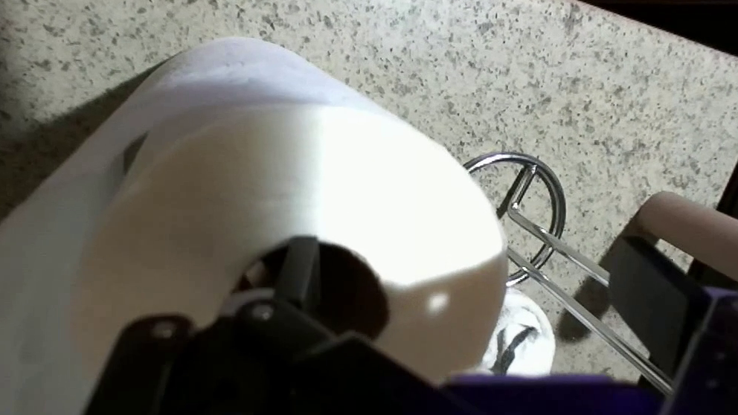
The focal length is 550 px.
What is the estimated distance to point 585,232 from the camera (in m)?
0.54

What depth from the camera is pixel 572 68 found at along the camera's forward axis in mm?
471

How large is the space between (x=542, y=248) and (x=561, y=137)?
107mm

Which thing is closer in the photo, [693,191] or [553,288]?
[553,288]

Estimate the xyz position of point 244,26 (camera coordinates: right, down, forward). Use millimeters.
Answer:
(-90, -131, 389)

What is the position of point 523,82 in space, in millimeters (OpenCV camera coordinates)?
(131, -106, 463)

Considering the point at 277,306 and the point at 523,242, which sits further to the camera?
the point at 523,242

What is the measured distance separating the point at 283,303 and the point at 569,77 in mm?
425

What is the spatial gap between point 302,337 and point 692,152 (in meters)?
0.55

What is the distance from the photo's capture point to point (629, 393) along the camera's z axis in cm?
9.7

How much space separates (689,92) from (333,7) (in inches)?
13.64

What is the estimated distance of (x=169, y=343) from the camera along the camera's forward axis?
102 millimetres

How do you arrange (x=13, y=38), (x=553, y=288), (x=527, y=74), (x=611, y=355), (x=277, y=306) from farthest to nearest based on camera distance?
(x=611, y=355)
(x=527, y=74)
(x=553, y=288)
(x=13, y=38)
(x=277, y=306)

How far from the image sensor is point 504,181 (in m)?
0.49

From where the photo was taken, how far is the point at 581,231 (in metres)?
0.53

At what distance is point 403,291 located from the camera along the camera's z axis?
16.0cm

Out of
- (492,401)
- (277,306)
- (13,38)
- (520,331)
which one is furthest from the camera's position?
(520,331)

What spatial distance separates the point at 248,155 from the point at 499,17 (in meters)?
0.36

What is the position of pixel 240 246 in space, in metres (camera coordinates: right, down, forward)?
(-0.035, 0.010, 0.146)

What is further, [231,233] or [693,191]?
[693,191]

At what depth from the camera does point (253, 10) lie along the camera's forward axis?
38.7cm

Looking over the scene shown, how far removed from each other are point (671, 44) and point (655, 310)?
17.17 inches

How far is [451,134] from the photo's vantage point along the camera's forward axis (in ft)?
1.52
